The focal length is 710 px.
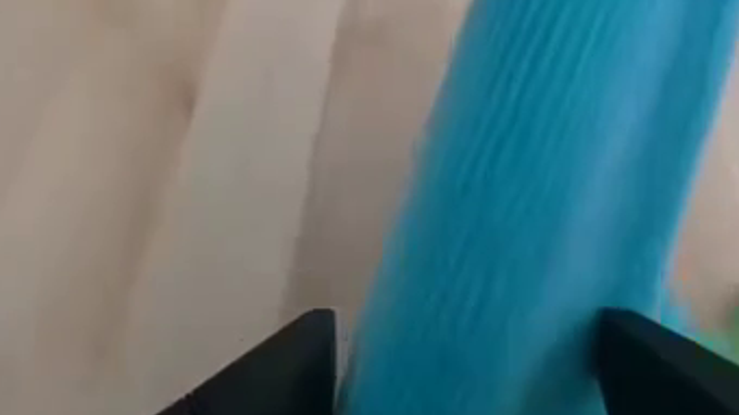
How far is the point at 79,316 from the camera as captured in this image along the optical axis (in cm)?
20.9

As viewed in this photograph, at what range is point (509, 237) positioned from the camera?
8.6 cm

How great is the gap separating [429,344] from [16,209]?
0.182 m

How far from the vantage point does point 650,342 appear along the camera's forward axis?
8.9cm

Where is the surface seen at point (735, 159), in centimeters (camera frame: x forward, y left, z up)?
(29.8, -16.1, 2.1)

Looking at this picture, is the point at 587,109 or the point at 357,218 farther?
the point at 357,218

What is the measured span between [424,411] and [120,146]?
18.7cm

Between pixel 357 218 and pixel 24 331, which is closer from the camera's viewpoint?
pixel 24 331

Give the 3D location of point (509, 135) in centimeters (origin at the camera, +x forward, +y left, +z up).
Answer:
(8.7, -1.8, 0.9)

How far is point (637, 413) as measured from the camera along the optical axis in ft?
0.293

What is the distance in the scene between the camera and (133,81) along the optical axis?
10.16 inches

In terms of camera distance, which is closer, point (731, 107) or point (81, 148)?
point (81, 148)

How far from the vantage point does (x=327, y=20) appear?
29.4 centimetres

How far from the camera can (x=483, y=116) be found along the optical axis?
87 millimetres

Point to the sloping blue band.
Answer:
[568,146]

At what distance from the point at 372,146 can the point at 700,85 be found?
0.164 metres

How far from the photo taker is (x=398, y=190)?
25.5cm

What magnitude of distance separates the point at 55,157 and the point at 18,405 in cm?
8.2
